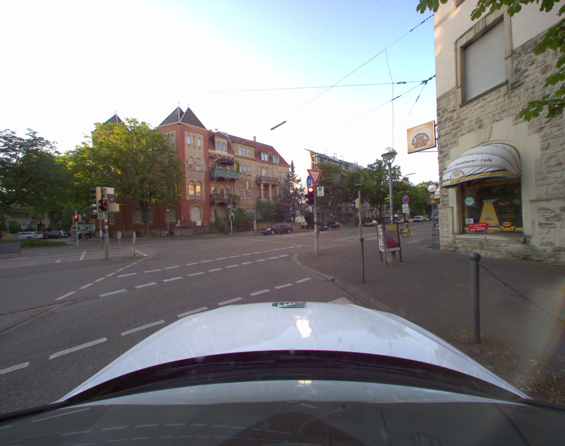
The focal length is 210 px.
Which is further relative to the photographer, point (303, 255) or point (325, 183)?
point (325, 183)

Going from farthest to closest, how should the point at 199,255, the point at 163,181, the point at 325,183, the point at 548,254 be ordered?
1. the point at 325,183
2. the point at 163,181
3. the point at 199,255
4. the point at 548,254

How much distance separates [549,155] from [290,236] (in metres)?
18.9

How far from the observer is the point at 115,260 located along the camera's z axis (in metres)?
10.0

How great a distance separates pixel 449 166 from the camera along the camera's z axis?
6980 millimetres

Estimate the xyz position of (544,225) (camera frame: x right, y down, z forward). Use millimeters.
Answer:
(6652, 89, 5458)

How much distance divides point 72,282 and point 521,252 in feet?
42.2

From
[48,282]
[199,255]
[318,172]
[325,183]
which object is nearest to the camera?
[48,282]

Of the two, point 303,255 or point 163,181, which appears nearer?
point 303,255

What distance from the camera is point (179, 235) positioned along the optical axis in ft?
104

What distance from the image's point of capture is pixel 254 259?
9085mm

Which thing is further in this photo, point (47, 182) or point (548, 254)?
point (47, 182)

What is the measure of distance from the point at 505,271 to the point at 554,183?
2593 millimetres

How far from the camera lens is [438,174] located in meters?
8.22

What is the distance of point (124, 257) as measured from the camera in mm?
10629

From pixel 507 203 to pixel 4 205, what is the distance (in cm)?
3344

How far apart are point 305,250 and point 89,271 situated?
9.11 m

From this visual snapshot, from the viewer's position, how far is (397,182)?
51.0 meters

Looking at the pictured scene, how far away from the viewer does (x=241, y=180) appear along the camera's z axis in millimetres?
38910

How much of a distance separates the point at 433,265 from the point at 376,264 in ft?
4.99

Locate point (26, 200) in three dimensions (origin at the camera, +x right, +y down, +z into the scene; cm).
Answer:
(-2621, -216, 2133)

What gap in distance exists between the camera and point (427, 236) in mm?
14946

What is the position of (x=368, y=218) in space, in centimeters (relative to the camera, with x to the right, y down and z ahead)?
(2285, -103, 5925)
